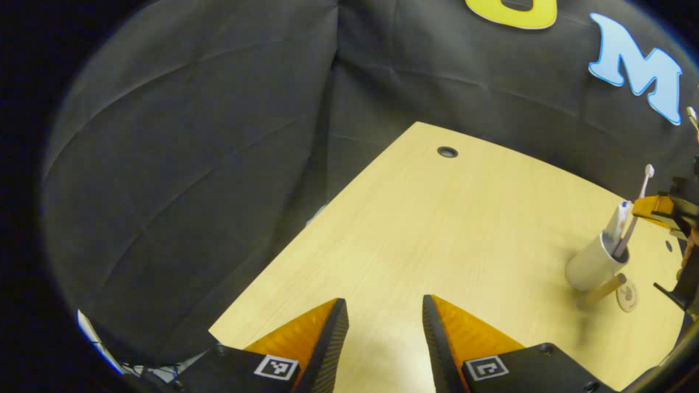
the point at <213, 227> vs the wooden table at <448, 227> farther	the point at <213, 227>
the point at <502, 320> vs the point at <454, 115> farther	the point at <454, 115>
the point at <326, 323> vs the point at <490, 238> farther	the point at <490, 238>
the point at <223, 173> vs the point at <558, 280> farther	the point at <223, 173>
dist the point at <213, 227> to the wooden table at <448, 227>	70.3 cm
